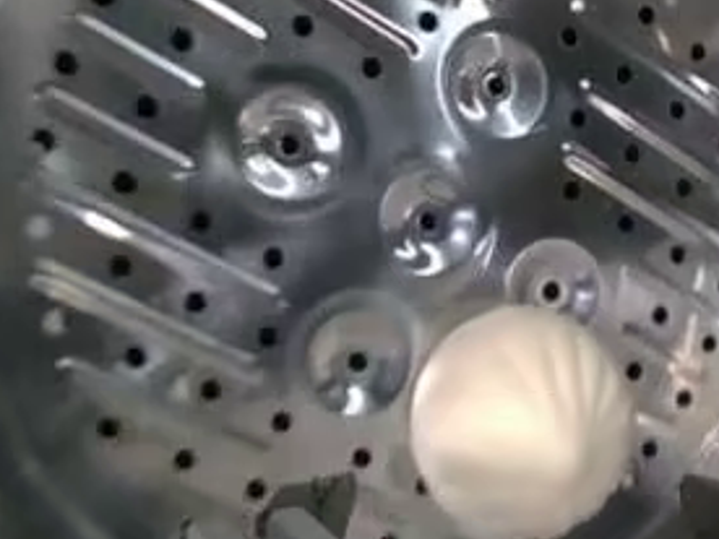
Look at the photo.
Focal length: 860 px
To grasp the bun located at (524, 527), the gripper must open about 6.9 centimetres.
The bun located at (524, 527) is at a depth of 25.9 centimetres.
